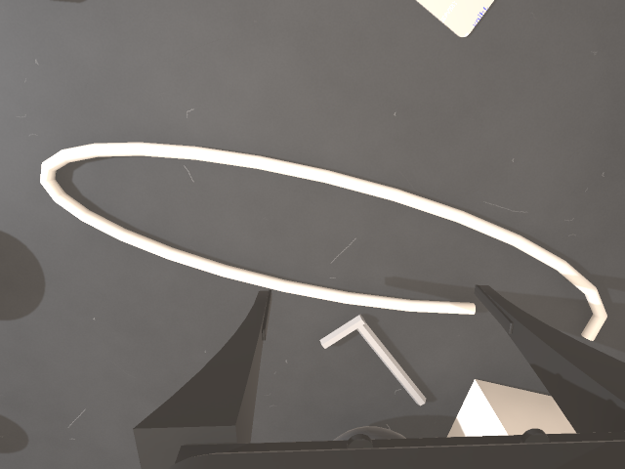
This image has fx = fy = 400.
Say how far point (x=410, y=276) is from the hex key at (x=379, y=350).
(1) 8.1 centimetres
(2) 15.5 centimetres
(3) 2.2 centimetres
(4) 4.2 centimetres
4
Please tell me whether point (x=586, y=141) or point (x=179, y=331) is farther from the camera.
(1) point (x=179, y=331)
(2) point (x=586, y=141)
1
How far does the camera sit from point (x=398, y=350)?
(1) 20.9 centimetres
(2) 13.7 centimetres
1
